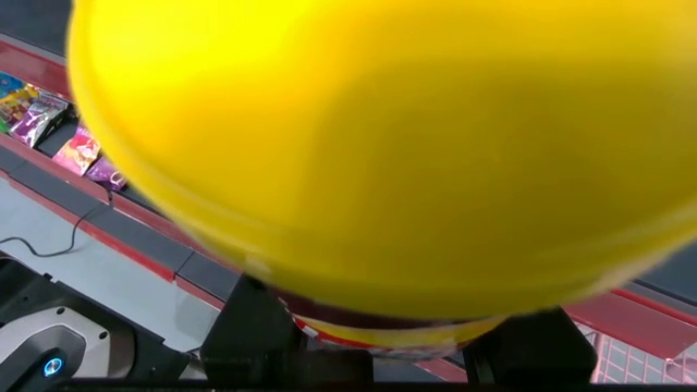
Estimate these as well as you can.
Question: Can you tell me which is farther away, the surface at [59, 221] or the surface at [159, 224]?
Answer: surface at [59, 221]

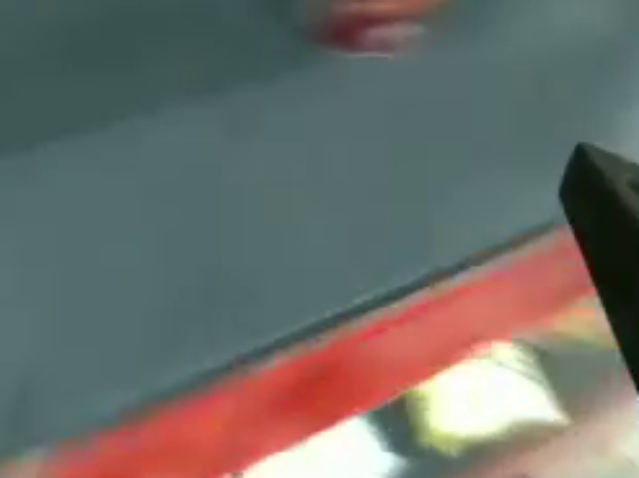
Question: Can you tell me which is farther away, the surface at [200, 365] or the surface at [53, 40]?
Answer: surface at [53, 40]

